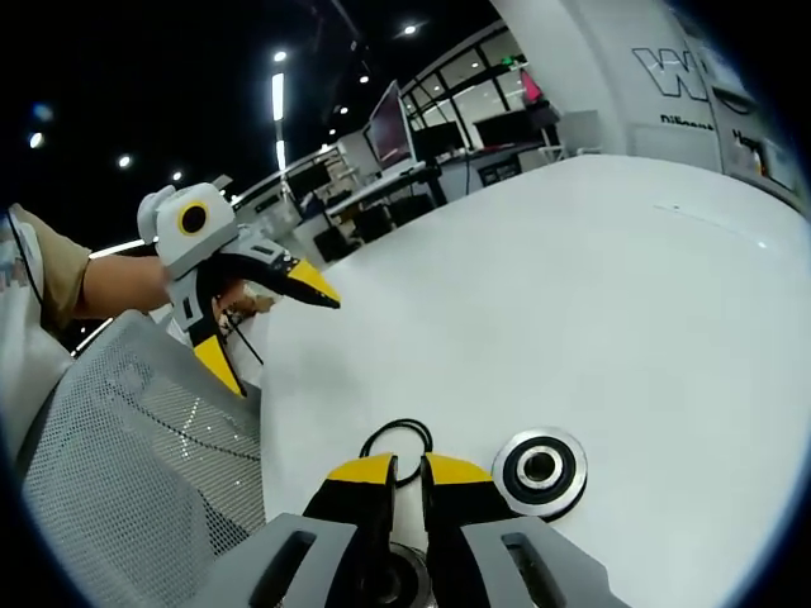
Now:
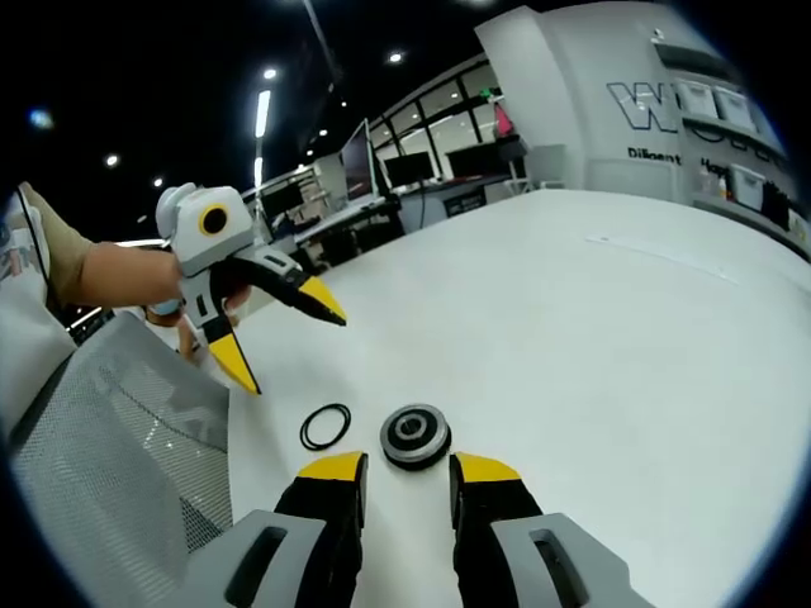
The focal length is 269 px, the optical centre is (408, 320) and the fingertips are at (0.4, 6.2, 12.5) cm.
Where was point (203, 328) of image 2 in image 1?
[189, 332]
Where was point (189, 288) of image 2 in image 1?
[177, 291]
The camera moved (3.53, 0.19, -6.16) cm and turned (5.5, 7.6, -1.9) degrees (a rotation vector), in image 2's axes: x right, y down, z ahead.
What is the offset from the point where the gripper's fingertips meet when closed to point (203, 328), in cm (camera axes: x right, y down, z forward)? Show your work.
In image 1: (189, 332)
Lens distortion: too large to triangulate
Estimated depth ≈ 15.4 cm
Right of the camera ≈ -15.0 cm
Down from the camera ≈ 0.6 cm
From the fingertips = (right, down, depth) − fingertips = (-15.0, 0.6, 15.4) − (0.4, 6.2, 12.5) = (-15.4, -5.6, 2.9) cm
Would closing now pinch that exact spot? no
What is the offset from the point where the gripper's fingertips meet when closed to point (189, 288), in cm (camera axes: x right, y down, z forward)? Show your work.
In image 1: (177, 291)
Lens distortion: too large to triangulate
Estimated depth ≈ 17.0 cm
Right of the camera ≈ -18.6 cm
Down from the camera ≈ -2.7 cm
From the fingertips = (right, down, depth) − fingertips = (-18.6, -2.7, 17.0) − (0.4, 6.2, 12.5) = (-19.0, -8.9, 4.5) cm
Would closing now pinch that exact spot? no
